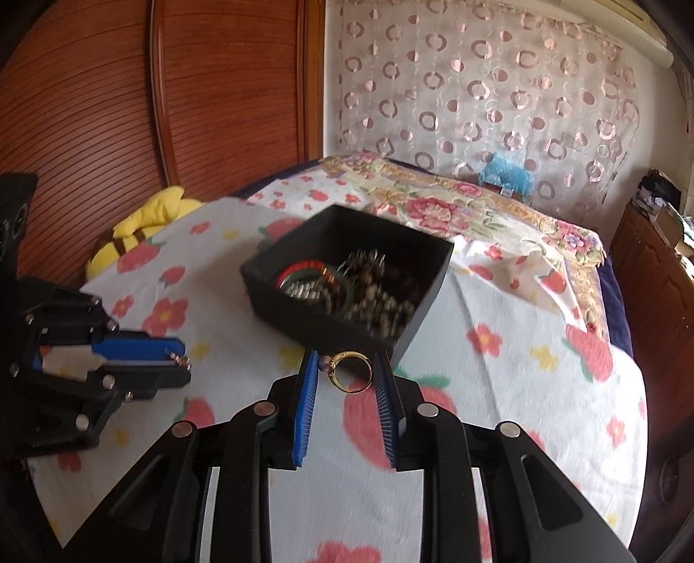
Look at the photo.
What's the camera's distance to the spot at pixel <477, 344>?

Close to 0.208 metres.

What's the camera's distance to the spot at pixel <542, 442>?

Close to 0.136 metres.

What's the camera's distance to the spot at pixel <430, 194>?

Close to 1.112 metres.

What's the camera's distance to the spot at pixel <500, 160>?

Close to 1.557 metres.

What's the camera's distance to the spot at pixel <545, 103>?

Close to 1.125 metres.

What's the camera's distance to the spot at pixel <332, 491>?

Close to 0.125 metres.

